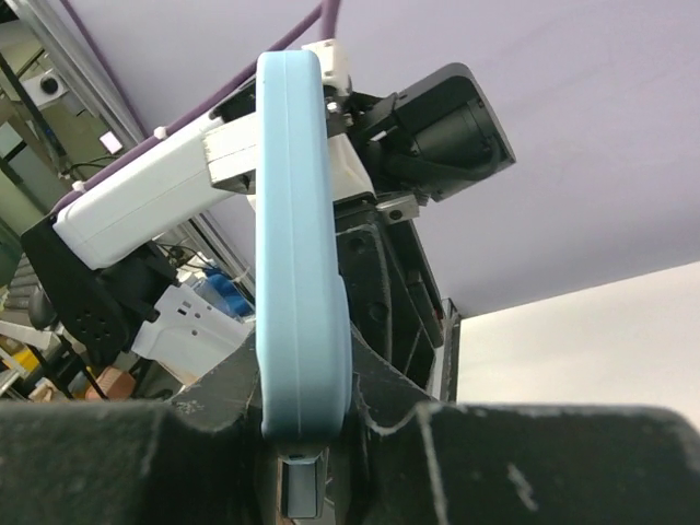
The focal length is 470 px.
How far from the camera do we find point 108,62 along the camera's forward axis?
63.5 centimetres

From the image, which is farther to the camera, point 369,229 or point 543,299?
point 543,299

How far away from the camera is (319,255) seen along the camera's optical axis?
2.81 inches

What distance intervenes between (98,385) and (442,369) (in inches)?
109.99

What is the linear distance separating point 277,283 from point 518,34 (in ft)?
1.79

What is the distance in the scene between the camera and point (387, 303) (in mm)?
216

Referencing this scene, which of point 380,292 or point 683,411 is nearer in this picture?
point 380,292

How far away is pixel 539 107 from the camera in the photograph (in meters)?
0.56

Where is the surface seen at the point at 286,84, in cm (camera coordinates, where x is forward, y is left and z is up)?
(8.7, 1.2, 3.3)

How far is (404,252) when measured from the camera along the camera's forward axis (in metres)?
0.25

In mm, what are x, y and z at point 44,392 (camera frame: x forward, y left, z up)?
(2734, 1877, -797)

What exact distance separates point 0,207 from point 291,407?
555.9cm

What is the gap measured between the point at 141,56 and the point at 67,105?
14.7cm

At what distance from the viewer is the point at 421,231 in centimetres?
69.1

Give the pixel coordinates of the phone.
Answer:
[300, 241]

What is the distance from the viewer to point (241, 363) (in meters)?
0.10

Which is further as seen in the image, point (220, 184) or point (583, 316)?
point (583, 316)

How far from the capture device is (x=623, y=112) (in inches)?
21.39
